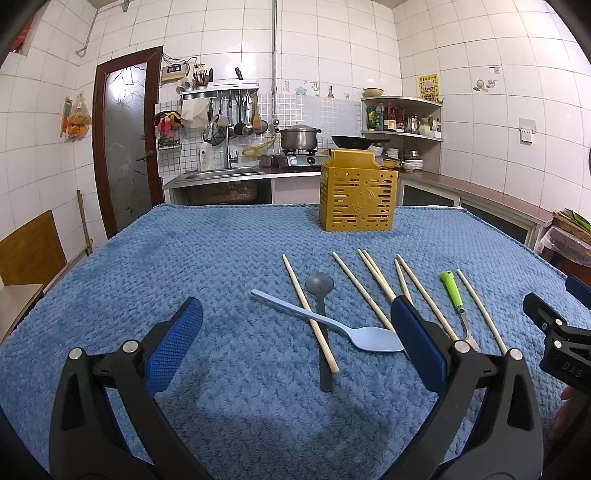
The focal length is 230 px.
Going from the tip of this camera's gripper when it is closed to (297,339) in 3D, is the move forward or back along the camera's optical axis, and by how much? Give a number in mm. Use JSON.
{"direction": "forward", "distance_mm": 75}

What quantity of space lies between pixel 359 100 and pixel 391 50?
0.83 metres

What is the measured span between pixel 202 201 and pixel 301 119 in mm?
1060

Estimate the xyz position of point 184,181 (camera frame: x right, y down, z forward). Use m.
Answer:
(-0.632, -0.309, 1.164)

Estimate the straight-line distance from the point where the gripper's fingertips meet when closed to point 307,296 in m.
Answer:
0.14

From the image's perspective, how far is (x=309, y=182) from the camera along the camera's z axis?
135.9 cm

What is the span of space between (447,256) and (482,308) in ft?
0.50

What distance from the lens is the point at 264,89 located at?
5.002ft

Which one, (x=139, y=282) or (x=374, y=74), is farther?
(x=374, y=74)

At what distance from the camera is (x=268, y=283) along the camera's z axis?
29.6 centimetres

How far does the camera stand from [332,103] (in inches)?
67.94

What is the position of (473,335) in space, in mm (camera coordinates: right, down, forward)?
(202, 113, 181)

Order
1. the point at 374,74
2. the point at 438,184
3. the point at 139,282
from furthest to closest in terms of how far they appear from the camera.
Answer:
the point at 374,74 > the point at 438,184 > the point at 139,282

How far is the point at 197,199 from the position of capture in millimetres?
1237

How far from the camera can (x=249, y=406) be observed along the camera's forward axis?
5.36 inches

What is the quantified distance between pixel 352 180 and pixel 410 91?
7.026ft

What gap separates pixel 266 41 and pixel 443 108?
159.8cm

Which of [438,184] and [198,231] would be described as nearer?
[198,231]

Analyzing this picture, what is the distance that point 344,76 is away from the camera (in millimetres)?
1657

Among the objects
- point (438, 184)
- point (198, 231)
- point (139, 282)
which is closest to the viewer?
point (139, 282)

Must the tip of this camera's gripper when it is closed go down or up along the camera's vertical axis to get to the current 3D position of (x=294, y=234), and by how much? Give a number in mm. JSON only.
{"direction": "up", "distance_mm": 37}

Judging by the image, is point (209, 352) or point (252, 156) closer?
point (209, 352)

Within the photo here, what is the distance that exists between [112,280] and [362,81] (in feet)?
7.51

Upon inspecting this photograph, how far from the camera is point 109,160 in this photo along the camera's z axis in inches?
53.21

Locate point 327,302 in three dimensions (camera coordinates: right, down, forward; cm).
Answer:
(3.8, 7.9, 25.7)

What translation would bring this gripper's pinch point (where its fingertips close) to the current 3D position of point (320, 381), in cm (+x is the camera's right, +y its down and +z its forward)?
(2.1, 8.6, 3.0)

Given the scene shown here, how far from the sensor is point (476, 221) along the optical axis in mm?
543
